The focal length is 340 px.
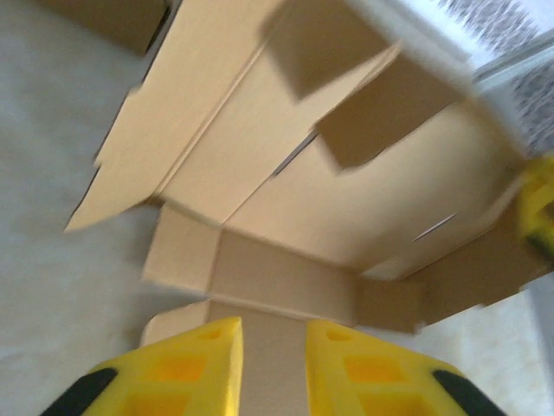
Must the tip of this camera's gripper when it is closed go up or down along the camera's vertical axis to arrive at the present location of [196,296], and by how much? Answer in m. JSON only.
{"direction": "down", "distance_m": 0.021}

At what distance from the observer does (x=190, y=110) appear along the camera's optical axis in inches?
5.90

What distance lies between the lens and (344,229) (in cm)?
24.9

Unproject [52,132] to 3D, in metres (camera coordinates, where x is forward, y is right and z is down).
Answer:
(0.191, -0.124, -0.045)

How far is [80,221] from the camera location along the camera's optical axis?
0.599 feet

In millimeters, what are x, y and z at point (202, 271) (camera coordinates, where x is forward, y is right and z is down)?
(223, -45, 40)

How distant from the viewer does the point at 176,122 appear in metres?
0.152

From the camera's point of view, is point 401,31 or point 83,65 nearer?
point 83,65

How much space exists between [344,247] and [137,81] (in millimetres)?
194

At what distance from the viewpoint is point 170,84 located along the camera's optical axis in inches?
5.12

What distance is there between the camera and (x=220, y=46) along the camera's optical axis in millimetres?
128

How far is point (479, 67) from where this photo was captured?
70.6 centimetres

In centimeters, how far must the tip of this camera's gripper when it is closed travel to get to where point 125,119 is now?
9.8

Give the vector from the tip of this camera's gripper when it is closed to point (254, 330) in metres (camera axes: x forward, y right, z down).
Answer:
(0.145, -0.012, 0.050)

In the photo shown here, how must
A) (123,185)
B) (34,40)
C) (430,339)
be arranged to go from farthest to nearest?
(430,339)
(34,40)
(123,185)

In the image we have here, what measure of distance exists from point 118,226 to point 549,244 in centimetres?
21.7

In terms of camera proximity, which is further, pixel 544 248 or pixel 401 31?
pixel 401 31

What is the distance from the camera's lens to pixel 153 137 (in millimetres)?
152

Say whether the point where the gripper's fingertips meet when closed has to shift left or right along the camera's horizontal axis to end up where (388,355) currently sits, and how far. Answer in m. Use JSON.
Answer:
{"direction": "right", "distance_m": 0.024}

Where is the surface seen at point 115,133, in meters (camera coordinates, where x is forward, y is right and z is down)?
(0.136, -0.063, -0.031)

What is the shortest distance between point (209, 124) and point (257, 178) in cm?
4.9

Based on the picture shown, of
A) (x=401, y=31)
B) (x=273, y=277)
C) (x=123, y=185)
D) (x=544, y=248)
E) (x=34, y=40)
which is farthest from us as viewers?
(x=401, y=31)

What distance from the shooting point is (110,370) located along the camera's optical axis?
0.064 meters

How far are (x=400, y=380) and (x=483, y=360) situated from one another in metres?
0.456

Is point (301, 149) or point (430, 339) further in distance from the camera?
point (430, 339)

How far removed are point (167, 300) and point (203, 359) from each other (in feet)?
0.490

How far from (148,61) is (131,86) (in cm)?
2.6
